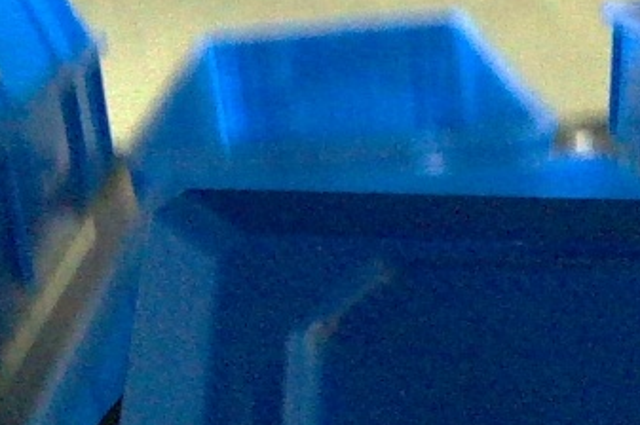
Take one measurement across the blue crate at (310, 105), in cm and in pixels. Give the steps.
Physical span ≈ 31.6 cm
Endpoints: (151, 119), (526, 87)
Span in the image = √((526 − 151)² + (119 − 87)²) = 376 px
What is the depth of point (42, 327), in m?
0.609
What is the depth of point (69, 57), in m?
0.784
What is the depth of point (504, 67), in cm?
69.9
